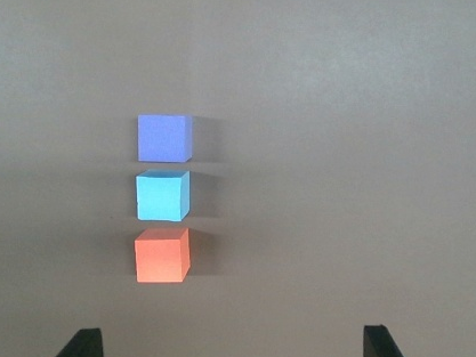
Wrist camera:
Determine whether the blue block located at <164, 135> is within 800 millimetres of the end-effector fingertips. Yes.
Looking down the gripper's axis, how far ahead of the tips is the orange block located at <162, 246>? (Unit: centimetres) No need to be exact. Close to 42 centimetres.
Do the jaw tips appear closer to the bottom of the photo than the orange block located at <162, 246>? Yes.
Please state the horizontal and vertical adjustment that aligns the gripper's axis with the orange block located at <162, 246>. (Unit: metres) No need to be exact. It's 0.12 metres to the left and 0.09 metres down.
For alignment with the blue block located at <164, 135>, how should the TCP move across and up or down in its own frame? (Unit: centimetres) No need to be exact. To center the blue block located at <164, 135> on the tool axis, the gripper moves 11 centimetres to the left and 6 centimetres up.
